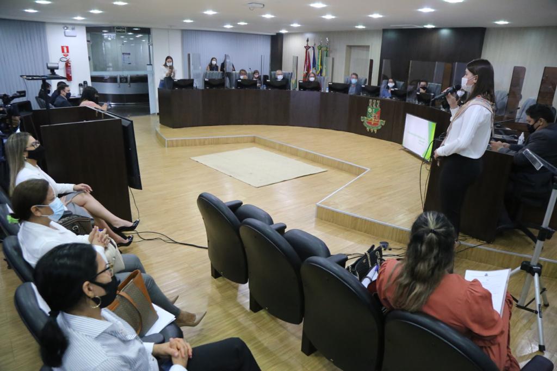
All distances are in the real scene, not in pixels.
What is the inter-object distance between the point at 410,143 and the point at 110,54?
352 inches

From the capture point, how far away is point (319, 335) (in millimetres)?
2029

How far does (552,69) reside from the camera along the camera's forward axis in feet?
27.0

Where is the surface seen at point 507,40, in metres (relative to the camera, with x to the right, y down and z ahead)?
(5.25, -3.32, 8.82)

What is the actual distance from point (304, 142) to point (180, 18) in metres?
4.32

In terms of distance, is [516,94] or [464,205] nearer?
[464,205]

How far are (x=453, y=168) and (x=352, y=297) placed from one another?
174 centimetres

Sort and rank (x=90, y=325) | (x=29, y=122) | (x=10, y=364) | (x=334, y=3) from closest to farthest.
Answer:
(x=90, y=325) < (x=10, y=364) < (x=29, y=122) < (x=334, y=3)

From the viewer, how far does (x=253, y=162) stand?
657 cm

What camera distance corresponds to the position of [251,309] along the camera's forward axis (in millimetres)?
2723

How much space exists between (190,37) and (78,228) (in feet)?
35.5

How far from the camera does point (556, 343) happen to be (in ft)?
8.13

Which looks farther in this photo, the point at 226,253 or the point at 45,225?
the point at 226,253

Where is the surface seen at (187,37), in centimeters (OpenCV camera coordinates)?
(-285, -467, 1212)

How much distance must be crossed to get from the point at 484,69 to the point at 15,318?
3.63m

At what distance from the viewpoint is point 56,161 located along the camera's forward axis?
3379 millimetres

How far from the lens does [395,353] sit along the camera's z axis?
159 centimetres

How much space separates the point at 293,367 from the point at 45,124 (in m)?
3.88

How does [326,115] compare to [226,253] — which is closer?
[226,253]

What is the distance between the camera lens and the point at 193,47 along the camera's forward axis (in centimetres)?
1238

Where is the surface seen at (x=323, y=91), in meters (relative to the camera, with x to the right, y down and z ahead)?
(1.05, -2.18, 8.94)

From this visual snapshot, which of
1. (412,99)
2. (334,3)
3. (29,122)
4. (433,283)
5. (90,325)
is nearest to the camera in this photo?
(90,325)

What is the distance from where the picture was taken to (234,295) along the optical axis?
9.53 ft
